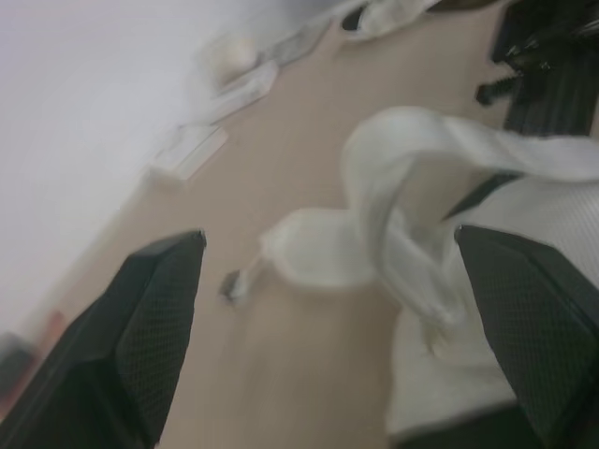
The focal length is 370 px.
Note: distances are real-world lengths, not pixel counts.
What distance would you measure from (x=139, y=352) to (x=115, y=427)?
1.2 cm

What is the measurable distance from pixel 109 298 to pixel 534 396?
81 mm

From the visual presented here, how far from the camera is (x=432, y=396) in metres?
0.136

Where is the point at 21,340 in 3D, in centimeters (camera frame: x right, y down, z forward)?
(-33.0, 14.0, 43.3)

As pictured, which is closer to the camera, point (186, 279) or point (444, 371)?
point (186, 279)

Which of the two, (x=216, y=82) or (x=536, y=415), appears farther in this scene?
(x=216, y=82)

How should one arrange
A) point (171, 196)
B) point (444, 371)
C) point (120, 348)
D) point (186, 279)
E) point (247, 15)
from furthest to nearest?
point (247, 15)
point (171, 196)
point (444, 371)
point (186, 279)
point (120, 348)

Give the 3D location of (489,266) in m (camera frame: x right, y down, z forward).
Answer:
(0.045, 0.010, 0.087)

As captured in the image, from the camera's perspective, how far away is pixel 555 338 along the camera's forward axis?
65mm

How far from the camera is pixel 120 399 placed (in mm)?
58

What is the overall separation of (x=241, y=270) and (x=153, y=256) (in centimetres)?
20.5

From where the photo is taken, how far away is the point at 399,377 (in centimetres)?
14.7

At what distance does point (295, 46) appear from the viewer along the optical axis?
627 millimetres

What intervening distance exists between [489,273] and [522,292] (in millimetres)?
13

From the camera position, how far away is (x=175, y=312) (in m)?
0.078

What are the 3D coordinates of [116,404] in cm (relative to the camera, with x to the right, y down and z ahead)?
(-2.9, 2.9, 5.8)

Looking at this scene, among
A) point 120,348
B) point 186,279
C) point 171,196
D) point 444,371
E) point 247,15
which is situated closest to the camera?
point 120,348

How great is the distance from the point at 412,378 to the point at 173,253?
11.0 cm

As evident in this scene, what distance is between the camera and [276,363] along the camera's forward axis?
0.643 feet

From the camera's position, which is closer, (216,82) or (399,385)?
(399,385)

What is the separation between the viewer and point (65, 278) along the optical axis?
478mm

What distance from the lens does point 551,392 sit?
66 mm
